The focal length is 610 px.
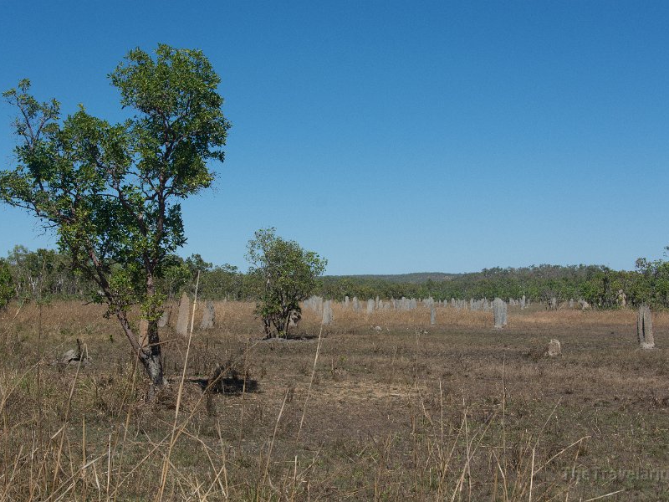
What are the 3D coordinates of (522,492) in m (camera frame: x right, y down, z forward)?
(0.91, 1.17, 2.95)

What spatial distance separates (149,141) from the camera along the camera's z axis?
9379 millimetres

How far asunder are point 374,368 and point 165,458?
42.9 ft

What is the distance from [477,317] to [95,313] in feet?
68.9

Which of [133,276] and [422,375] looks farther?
[422,375]

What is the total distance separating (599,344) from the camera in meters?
22.0

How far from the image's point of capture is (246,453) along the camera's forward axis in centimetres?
676

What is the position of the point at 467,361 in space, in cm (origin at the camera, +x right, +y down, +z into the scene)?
(356, 296, 1629)

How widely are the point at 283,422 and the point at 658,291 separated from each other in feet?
146

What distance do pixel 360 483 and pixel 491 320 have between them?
29.2 metres

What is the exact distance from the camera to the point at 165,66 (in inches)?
378

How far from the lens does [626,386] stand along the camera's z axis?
1295 cm

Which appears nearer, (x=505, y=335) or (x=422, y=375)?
(x=422, y=375)

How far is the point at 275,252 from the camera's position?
73.7 ft

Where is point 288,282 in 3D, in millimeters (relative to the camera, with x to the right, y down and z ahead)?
(-1650, 1136, 21962)

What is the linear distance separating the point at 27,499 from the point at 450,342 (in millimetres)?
19994

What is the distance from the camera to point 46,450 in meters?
3.05

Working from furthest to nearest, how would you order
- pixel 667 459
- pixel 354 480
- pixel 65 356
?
pixel 65 356
pixel 667 459
pixel 354 480

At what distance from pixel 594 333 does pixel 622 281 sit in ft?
83.8

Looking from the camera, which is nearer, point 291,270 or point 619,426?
point 619,426

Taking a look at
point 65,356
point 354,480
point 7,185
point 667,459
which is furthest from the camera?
point 65,356

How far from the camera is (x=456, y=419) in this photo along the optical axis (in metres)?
9.14

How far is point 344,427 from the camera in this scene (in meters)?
8.87
